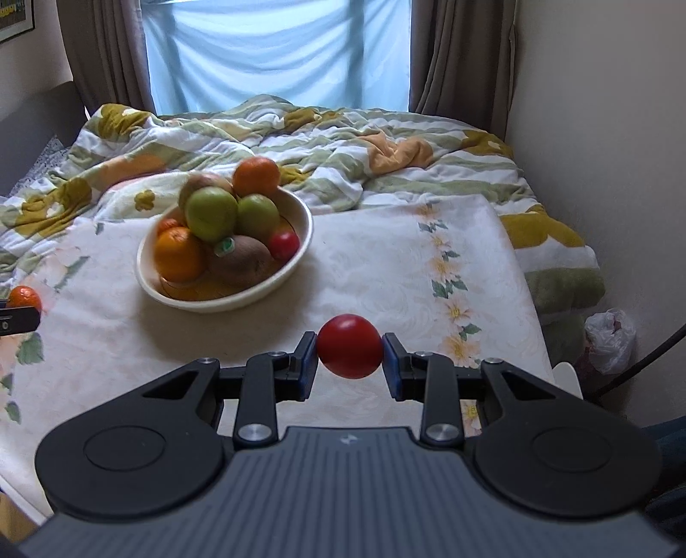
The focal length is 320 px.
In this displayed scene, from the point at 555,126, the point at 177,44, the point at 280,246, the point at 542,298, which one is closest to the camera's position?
the point at 280,246

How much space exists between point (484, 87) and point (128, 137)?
139.9 cm

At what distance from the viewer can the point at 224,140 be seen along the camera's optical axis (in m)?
0.890

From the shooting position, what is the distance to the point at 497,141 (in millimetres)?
993

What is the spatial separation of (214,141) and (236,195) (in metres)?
0.682

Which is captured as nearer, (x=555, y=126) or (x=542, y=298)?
(x=542, y=298)

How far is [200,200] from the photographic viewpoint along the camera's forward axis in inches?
10.64

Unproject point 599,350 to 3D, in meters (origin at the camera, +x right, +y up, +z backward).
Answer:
(0.555, -0.190, -0.524)

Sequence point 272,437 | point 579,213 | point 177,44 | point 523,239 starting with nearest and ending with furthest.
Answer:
point 272,437 < point 523,239 < point 579,213 < point 177,44

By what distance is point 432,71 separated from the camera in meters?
1.124

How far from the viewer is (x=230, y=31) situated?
112.2 centimetres

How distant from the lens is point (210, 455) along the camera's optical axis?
47 mm

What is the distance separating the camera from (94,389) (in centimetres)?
20.8

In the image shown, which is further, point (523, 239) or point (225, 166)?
point (225, 166)

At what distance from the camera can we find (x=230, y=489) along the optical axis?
40 mm

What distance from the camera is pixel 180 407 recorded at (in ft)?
0.198

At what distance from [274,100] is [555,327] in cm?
124.9

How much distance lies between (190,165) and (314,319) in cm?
78.5

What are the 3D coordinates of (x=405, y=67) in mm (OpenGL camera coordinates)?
(269, 910, -1267)

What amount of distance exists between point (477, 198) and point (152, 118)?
1063 millimetres

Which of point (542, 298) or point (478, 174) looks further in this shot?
point (478, 174)

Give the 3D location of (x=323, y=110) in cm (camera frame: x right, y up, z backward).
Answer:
(-9.9, 62.6, -120.5)

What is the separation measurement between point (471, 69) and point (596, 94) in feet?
2.140
